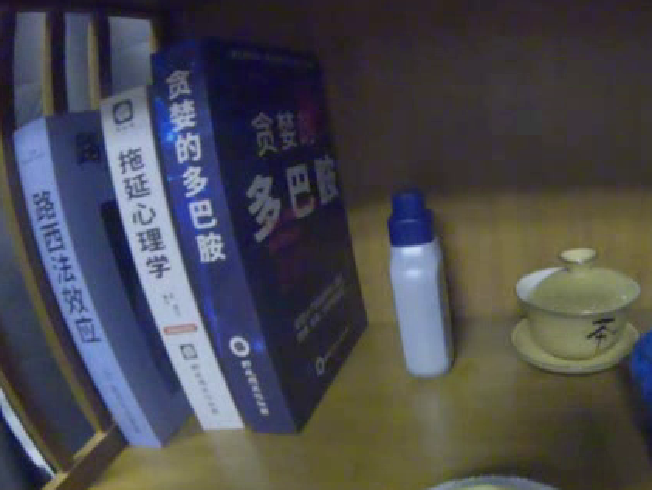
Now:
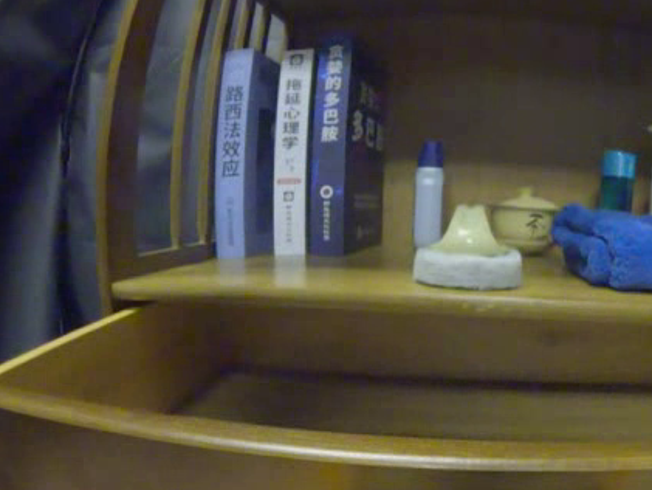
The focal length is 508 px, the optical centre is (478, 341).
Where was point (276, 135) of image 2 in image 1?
[134, 254]
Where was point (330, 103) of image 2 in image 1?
[194, 188]
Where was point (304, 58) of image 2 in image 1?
[134, 106]
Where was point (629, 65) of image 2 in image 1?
out of view
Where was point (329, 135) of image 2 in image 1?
[210, 251]
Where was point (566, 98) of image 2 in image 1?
[624, 70]
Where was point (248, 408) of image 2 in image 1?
out of view
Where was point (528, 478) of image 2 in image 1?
out of view
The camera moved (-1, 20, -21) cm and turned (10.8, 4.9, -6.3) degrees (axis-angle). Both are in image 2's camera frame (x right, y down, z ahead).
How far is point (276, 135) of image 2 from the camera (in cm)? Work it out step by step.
Match in image 1: (134, 254)
Lens distortion: too large to triangulate
Depth by eye ~ 43.9 cm
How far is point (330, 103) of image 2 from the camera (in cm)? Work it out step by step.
Match in image 1: (194, 188)
Lens distortion: too large to triangulate
Depth by eye ~ 42.9 cm
